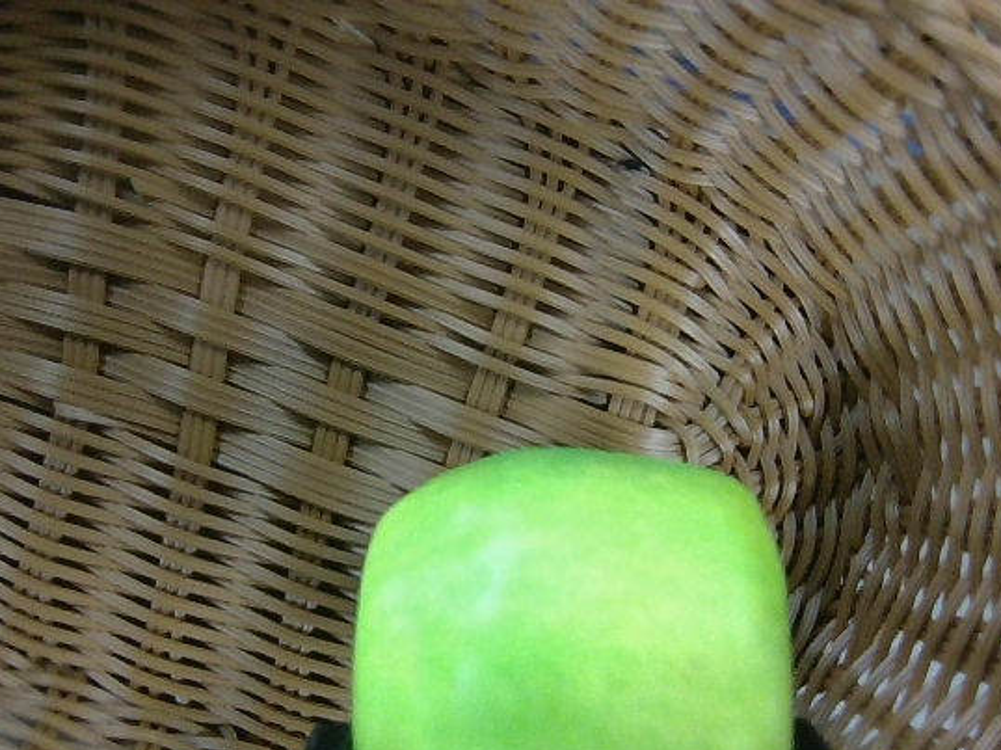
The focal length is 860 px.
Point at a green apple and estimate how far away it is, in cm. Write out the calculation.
Pixel: (572, 717)
Edges: (354, 670), (791, 670)
Size in the image = 791 − 354 = 437 px
Physical size ≈ 7.2 cm
Distance from the camera = focal length × physical size / size in the image = 860 × 7.2 / 437 = 14.2 cm
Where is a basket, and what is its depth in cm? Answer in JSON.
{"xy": [250, 265], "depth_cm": 19.5}
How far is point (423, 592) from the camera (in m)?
0.138
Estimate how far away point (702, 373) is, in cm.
19.8
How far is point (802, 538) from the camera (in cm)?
20.4
